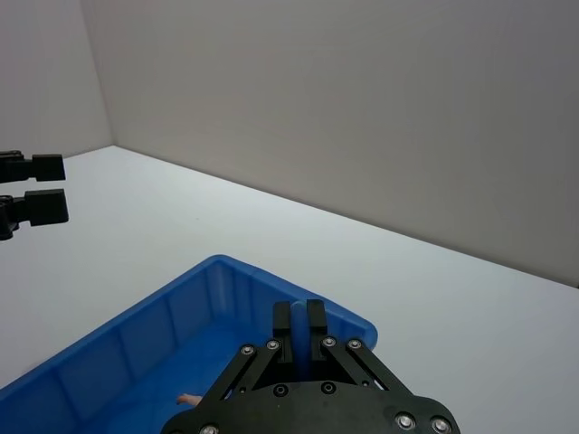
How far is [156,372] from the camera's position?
0.32 meters

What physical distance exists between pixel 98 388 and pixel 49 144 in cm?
69.9

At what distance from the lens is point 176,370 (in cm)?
31.9

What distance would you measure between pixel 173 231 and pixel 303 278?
22.1 centimetres

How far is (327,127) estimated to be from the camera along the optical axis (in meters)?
0.54

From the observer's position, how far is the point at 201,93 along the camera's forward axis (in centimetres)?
65.6

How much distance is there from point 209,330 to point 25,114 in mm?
675

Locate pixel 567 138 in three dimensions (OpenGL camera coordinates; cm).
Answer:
(29.6, 8.4, -37.3)

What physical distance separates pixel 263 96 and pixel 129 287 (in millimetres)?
353

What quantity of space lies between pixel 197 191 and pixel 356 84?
340 mm

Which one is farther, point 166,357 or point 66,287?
point 66,287

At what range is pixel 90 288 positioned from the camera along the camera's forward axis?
42.7cm

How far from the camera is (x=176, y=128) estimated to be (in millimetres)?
738

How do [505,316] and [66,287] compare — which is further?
[66,287]

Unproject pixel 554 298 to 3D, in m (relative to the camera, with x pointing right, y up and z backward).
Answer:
(0.305, -0.093, -0.404)

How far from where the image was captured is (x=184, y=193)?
647 mm

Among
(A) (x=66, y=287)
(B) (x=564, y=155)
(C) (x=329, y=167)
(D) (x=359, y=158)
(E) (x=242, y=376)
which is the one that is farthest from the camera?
(C) (x=329, y=167)

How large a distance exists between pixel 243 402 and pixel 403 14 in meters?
0.45

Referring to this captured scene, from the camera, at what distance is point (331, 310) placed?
0.952 ft

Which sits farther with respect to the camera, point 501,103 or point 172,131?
point 172,131

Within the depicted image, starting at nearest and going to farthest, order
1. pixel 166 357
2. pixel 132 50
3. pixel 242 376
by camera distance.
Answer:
pixel 242 376, pixel 166 357, pixel 132 50

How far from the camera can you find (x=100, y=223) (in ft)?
1.84

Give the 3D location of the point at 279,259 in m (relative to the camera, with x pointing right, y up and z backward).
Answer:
(-0.012, -0.055, -0.476)
